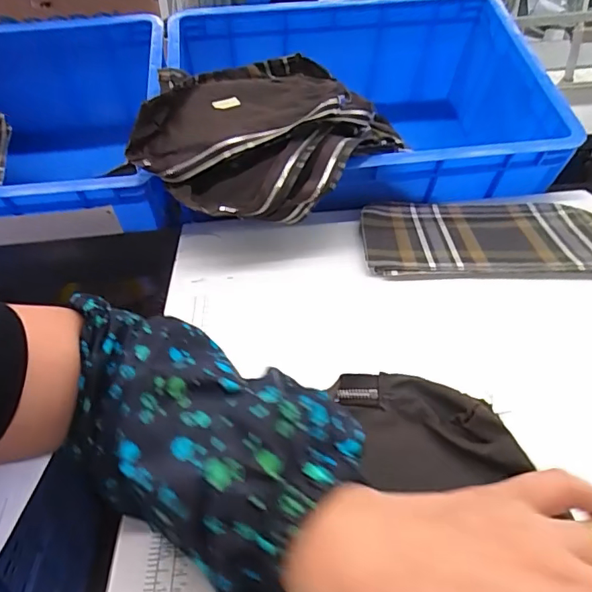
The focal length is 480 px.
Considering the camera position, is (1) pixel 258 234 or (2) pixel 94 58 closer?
(1) pixel 258 234

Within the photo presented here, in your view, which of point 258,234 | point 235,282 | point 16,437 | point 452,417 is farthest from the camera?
point 258,234

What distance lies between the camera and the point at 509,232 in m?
0.571

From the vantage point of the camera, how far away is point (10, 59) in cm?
73.3

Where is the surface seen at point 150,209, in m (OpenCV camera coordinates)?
(-0.184, -0.110, 0.598)

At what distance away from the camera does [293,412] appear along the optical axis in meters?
0.235

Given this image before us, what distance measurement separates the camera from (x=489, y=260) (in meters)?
0.507

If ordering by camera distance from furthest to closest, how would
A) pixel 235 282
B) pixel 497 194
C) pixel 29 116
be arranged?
pixel 29 116, pixel 497 194, pixel 235 282

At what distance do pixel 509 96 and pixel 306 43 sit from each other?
1.101 ft

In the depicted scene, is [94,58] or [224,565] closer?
[224,565]

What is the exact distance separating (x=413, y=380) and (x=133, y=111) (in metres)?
0.660

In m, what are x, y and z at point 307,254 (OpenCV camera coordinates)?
(0.013, -0.048, 0.551)

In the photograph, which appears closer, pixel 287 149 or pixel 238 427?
pixel 238 427

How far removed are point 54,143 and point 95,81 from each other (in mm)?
153

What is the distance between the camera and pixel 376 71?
0.865 meters

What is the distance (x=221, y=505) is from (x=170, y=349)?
11.3 cm

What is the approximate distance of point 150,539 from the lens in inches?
11.38

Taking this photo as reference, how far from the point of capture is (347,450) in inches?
9.70

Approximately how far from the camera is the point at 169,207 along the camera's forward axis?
0.604 metres

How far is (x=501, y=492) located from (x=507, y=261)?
0.341m

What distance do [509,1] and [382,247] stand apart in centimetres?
167.6

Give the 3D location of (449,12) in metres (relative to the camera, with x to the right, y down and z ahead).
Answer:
(0.250, -0.464, 0.786)

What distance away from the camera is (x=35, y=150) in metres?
0.813
